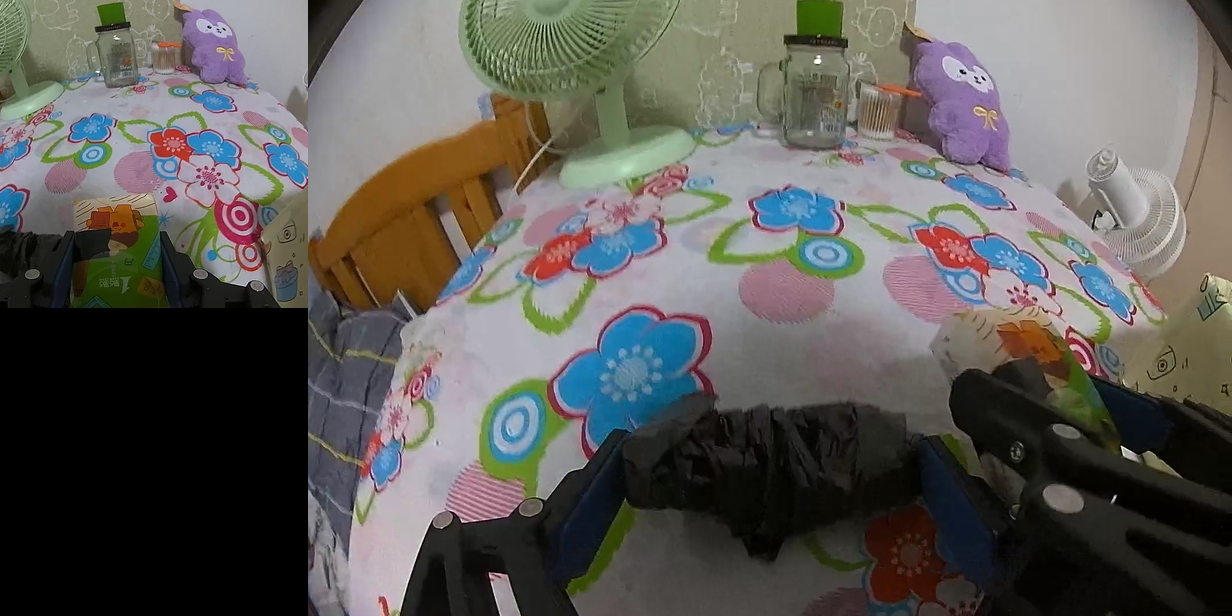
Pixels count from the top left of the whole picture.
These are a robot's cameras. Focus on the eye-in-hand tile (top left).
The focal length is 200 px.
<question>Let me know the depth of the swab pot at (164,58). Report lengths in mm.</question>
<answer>434 mm.</answer>
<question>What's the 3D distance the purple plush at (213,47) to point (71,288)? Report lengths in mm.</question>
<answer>468 mm.</answer>
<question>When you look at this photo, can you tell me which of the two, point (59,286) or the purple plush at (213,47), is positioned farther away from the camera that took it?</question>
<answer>The purple plush at (213,47).</answer>
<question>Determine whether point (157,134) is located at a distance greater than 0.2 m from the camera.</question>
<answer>Yep.</answer>
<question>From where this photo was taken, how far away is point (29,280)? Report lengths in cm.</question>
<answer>5.5 cm.</answer>
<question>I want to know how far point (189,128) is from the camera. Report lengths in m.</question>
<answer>0.274 m.</answer>
